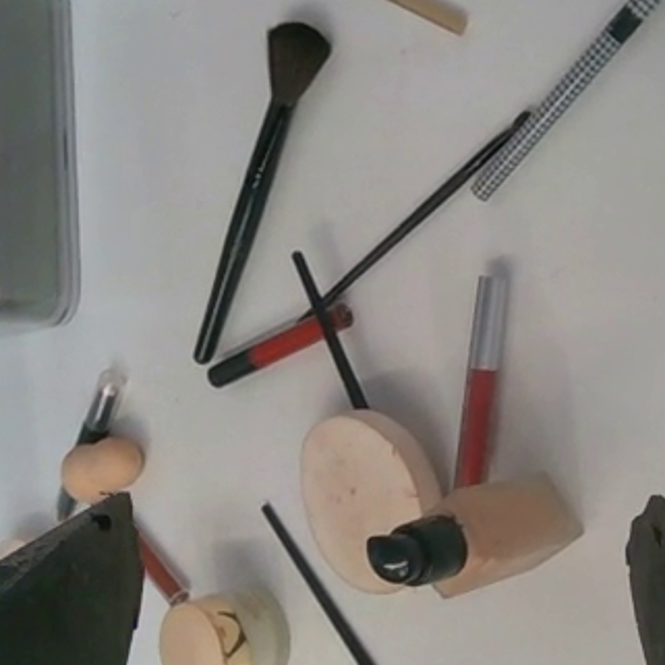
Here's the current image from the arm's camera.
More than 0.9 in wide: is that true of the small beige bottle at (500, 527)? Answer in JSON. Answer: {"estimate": true}
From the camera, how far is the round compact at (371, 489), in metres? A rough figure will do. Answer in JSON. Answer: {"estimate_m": 0.41}
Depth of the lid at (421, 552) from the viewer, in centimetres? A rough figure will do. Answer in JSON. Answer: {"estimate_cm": 31}
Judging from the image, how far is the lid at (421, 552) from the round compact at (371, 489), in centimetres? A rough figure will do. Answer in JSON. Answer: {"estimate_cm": 11}
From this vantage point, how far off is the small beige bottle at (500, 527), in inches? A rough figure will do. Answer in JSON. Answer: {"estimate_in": 13}
